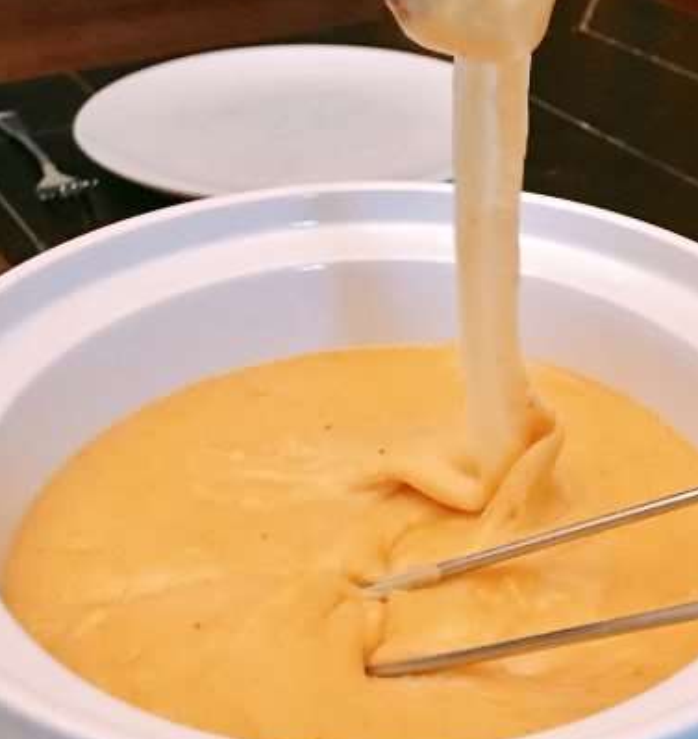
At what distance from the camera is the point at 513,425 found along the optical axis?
1.89 ft

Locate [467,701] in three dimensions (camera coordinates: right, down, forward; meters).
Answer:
(0.04, 0.11, 0.47)

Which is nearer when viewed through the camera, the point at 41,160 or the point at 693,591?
the point at 693,591

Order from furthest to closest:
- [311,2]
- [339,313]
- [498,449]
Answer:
[311,2] → [339,313] → [498,449]

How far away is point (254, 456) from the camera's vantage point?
2.05 ft

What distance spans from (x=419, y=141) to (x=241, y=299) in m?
0.49

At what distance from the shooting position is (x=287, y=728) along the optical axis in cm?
46

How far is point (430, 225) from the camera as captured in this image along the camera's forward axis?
0.69 metres

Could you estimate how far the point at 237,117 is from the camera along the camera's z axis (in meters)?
1.17

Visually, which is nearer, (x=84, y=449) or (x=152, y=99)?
(x=84, y=449)

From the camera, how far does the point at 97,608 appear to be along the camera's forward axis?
533 mm

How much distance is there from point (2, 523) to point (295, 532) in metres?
0.11

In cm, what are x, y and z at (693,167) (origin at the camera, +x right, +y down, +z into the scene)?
(27, -16, 114)

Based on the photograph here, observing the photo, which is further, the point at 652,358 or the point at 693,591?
the point at 652,358

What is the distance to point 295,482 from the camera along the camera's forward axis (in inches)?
24.0

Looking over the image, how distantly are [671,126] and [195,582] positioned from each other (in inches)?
30.8

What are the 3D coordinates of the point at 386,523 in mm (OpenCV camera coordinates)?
(15, 62, 587)

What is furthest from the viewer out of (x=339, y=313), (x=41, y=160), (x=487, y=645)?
(x=41, y=160)

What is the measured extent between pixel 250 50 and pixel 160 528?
78 centimetres

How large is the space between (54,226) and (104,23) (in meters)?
2.57

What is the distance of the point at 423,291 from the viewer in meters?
0.69

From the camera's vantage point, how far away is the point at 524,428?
0.58 m

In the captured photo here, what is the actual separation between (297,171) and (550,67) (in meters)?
0.34
